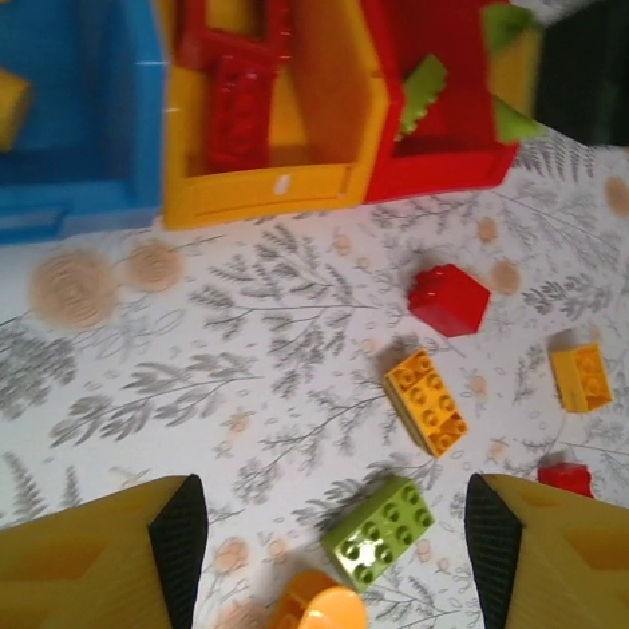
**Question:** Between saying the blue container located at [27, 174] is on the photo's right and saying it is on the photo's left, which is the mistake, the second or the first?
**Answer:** the first

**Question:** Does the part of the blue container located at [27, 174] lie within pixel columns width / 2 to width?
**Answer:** no

